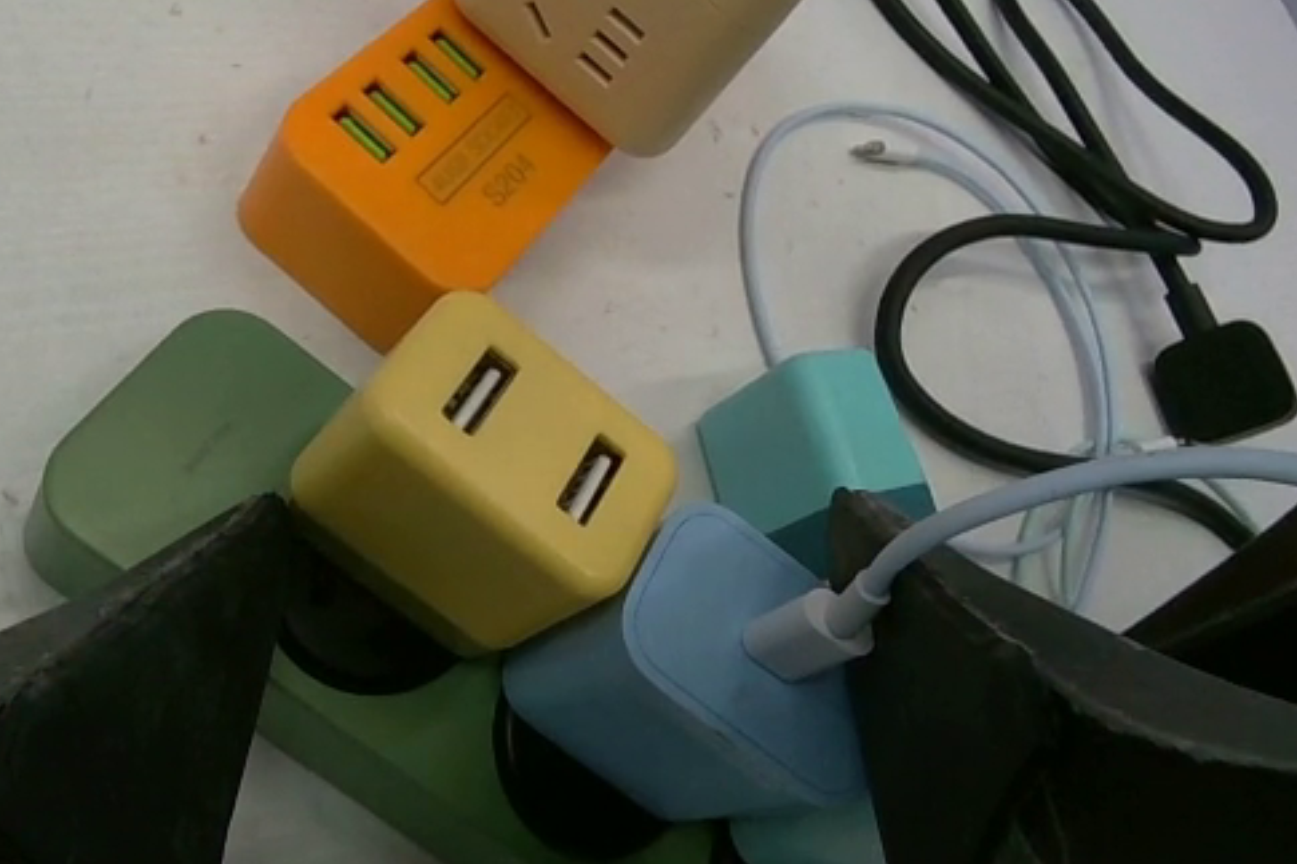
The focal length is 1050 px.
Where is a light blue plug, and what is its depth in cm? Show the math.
Location: (648, 694)
Endpoints: (623, 595), (804, 806)
Span in the image = √((804 − 623)² + (806 − 595)²) = 278 px
Physical span ≈ 3.7 cm
Depth = focal length × physical span / span in the image = 1050 × 3.7 / 278 = 14.0 cm
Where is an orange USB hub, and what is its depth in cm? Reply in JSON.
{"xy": [413, 177], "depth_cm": 19.2}
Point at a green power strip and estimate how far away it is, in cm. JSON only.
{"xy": [204, 426], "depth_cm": 15.8}
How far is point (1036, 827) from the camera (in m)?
0.083
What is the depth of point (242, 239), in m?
0.203
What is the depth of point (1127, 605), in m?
0.297
